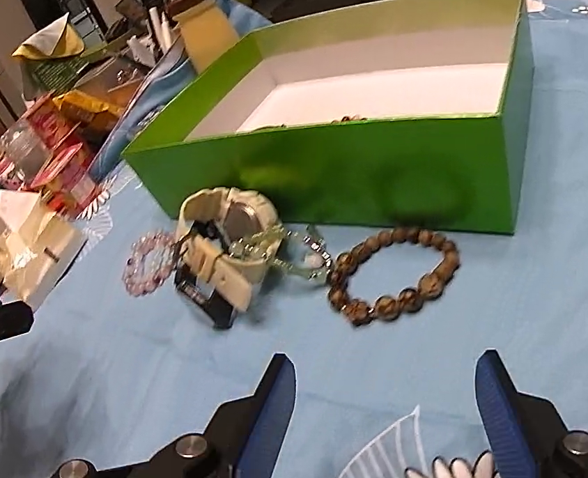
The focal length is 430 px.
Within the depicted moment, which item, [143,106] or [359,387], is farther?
[143,106]

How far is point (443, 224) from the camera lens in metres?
0.219

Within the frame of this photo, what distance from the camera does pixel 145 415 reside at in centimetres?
22.5

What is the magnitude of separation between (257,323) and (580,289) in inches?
6.66

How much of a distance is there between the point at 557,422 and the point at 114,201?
17.81 inches

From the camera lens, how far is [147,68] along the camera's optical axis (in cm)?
53.2

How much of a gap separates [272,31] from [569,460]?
17.09 inches

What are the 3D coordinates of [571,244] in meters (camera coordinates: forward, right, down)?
(0.182, 0.137, 0.002)

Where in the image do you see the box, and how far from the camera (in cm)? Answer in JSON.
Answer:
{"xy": [339, 163], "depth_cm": 21.9}

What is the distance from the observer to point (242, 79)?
0.414 m

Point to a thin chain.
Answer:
(290, 250)

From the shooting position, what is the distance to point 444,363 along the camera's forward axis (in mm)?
173

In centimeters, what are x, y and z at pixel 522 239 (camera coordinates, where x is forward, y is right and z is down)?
(19.7, 11.6, 0.0)

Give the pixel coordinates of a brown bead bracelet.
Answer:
[395, 274]

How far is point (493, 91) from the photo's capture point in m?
0.295

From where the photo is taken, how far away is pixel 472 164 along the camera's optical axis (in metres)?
0.181

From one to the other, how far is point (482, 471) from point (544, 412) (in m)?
0.075

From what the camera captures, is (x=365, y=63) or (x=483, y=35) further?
(x=365, y=63)

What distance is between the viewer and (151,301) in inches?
11.53

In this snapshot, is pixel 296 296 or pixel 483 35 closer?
pixel 296 296
